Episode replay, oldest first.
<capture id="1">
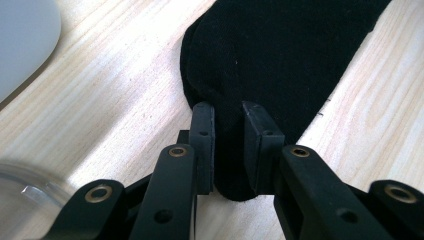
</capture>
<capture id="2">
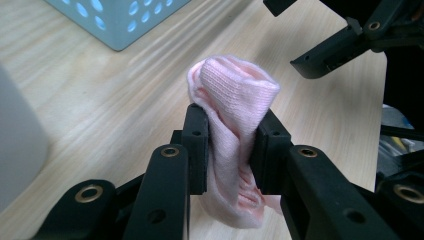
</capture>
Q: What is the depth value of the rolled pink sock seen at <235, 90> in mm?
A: I'd estimate 85 mm.
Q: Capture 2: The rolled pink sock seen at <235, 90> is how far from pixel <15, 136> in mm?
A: It's about 89 mm.
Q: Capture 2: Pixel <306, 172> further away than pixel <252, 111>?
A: No.
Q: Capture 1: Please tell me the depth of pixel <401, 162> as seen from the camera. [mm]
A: The depth is 128 mm.
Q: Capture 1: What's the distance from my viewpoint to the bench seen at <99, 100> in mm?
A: It's about 109 mm away.
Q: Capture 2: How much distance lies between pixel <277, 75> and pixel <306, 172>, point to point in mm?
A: Looks like 173 mm.
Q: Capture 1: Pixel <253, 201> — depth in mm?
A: It's roughly 108 mm from the lens.
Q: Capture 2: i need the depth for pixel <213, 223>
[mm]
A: Its depth is about 140 mm.
